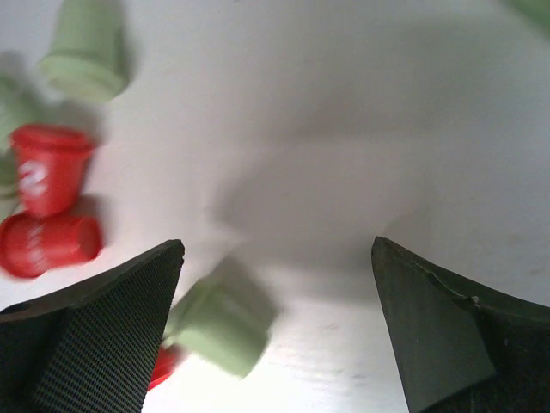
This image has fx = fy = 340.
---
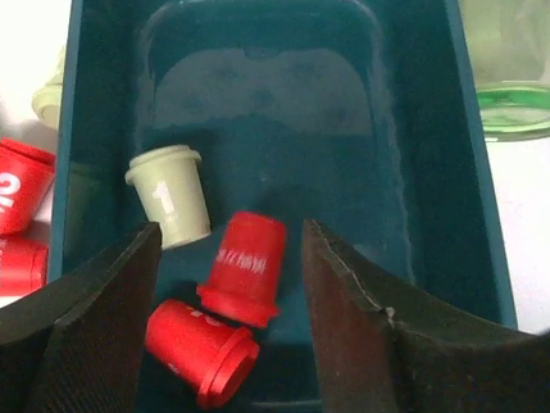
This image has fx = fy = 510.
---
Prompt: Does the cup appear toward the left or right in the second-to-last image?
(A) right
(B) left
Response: (B)

